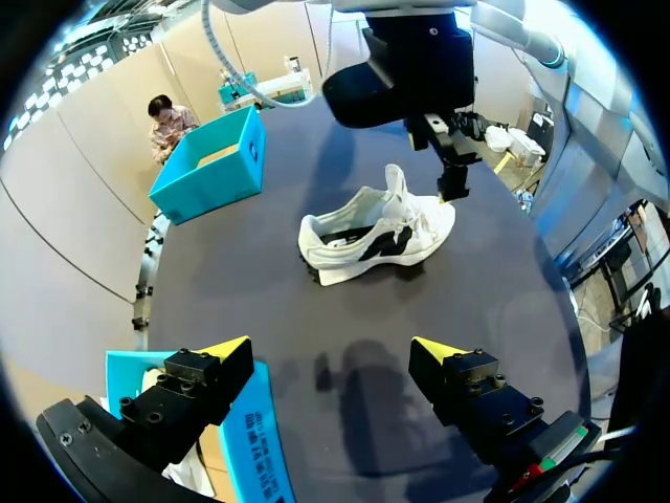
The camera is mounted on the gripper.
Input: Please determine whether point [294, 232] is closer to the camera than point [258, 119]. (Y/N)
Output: Y
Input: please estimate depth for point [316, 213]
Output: 46.8 cm
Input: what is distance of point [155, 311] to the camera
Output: 40.5 cm
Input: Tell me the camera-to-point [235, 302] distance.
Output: 39.0 cm
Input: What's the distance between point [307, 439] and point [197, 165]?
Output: 92.6 cm
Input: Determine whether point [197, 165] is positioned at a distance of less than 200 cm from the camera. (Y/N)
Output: Y
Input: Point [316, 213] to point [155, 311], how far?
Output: 46.9 cm
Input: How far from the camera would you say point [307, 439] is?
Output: 25.2 cm
